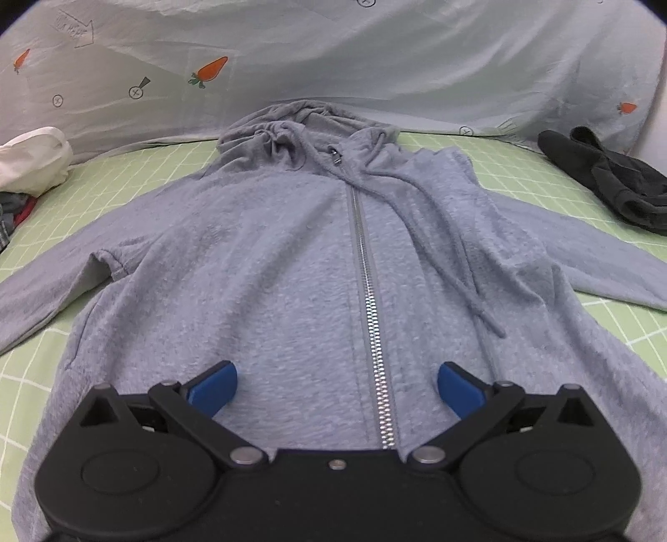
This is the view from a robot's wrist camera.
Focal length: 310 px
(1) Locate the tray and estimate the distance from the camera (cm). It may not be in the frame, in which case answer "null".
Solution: null
(2) Find a green checked sheet and give the pixel. It may not be in the frame, in which case answer "null".
Solution: x=104, y=167
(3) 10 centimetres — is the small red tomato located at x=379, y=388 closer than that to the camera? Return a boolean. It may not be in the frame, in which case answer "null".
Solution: null
(4) How far does the grey zip-up hoodie located at x=292, y=267 sit from pixel x=309, y=337 (cm)? It may not be in the frame, in which case answer "null".
Solution: 5.8 centimetres.
(5) Is pixel x=350, y=304 set back farther from the camera than the carrot-print sheet located at x=334, y=54? Return a boolean. It may not be in the frame, in which case answer "null".
Solution: False
